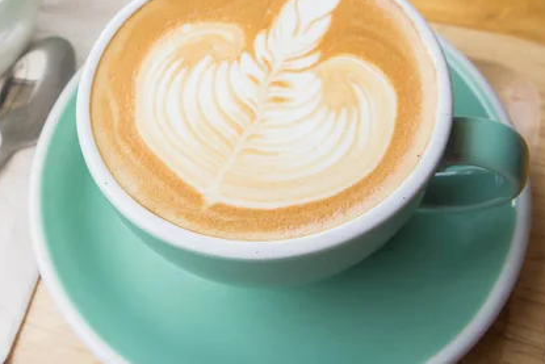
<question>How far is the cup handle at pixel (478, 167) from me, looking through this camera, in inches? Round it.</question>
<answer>approx. 12 inches</answer>
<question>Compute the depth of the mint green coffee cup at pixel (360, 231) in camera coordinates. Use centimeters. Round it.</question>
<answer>approx. 29 centimeters</answer>
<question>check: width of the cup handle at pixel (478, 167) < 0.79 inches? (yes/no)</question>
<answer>no</answer>
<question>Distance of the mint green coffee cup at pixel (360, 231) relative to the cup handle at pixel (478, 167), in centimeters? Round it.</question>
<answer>approx. 5 centimeters</answer>
